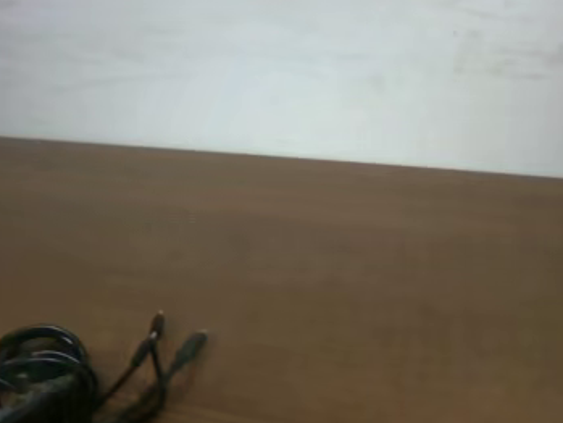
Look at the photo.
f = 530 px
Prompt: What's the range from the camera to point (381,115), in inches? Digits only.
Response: 23.6

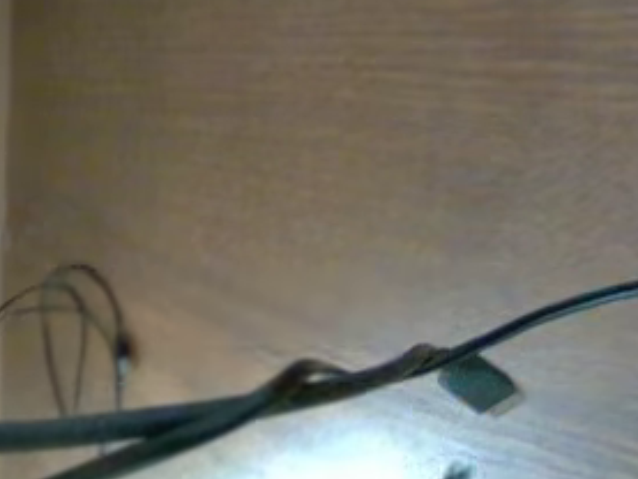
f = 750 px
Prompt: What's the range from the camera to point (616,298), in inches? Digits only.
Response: 13.2

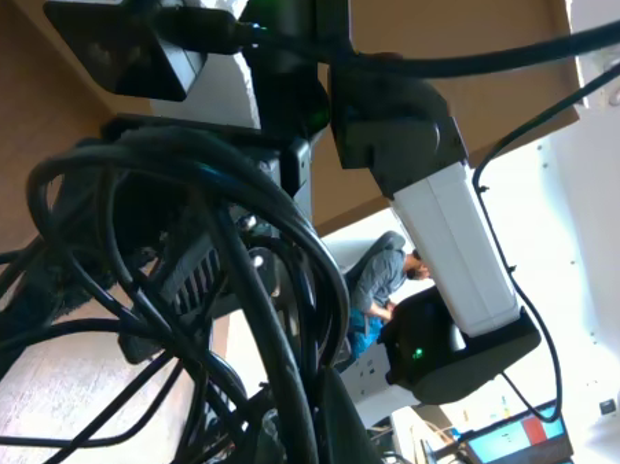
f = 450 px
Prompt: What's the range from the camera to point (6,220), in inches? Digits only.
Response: 20.5

